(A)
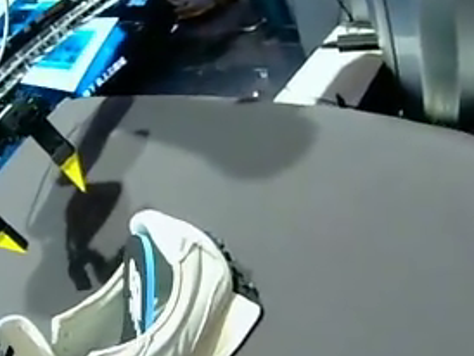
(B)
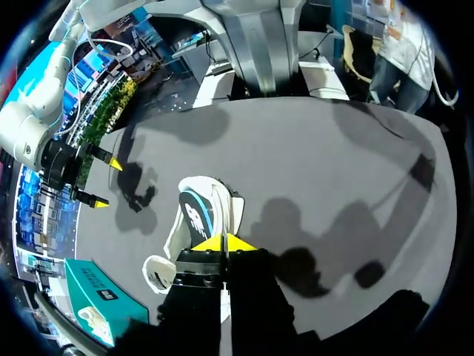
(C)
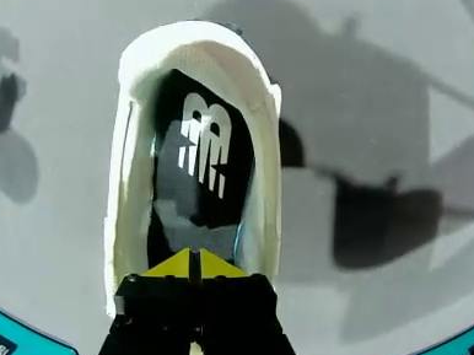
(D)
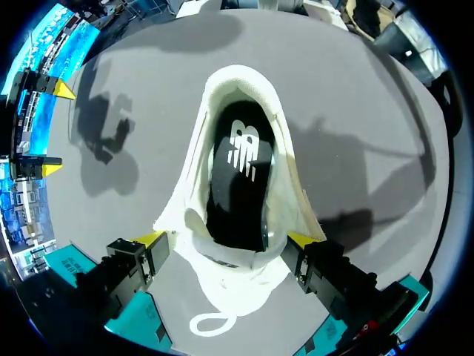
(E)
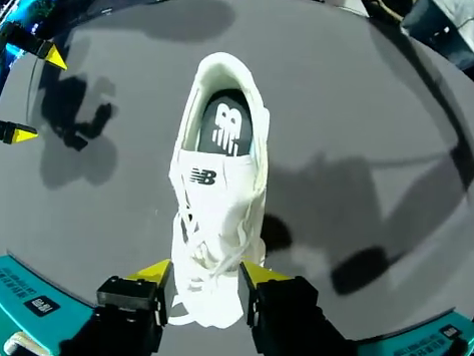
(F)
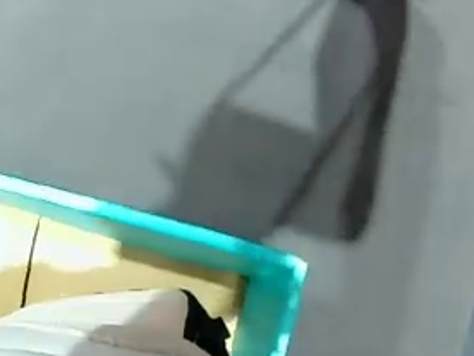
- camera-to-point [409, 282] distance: 14.0 inches.
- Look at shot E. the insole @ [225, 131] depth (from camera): 9.0 inches.
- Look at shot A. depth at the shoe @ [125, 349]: 8.1 inches.
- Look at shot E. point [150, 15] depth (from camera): 11.9 inches.
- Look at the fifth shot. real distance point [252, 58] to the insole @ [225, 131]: 5.6 inches.
